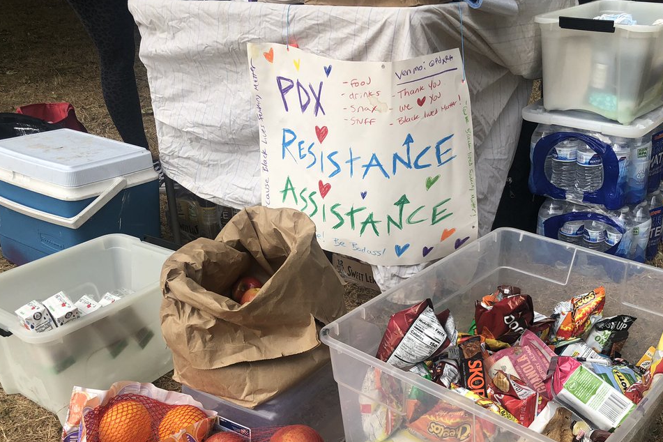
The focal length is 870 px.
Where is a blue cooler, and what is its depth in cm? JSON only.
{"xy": [66, 191], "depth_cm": 183.9}
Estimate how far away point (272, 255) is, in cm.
156.4
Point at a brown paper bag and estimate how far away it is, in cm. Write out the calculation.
Pixel: (256, 325)
Edge pixels: (203, 390), (300, 212)
Apparent span = sqrt((300 - 203)**2 + (390 - 212)**2) = 203 px
Real span ~ 32.9 cm
Depth = focal length * real span / apparent span = 870 * 32.9 / 203 = 141.0 cm
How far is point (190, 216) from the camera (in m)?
2.189
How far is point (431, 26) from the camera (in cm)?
149.8
